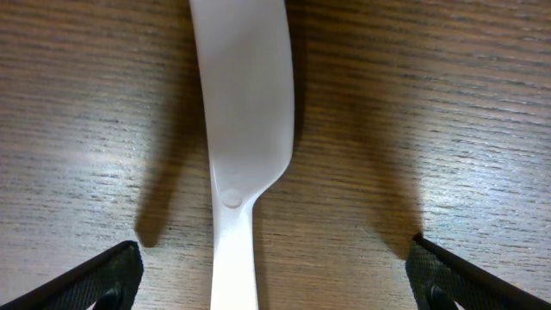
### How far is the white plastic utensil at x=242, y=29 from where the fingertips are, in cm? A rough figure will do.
I estimate 7 cm.

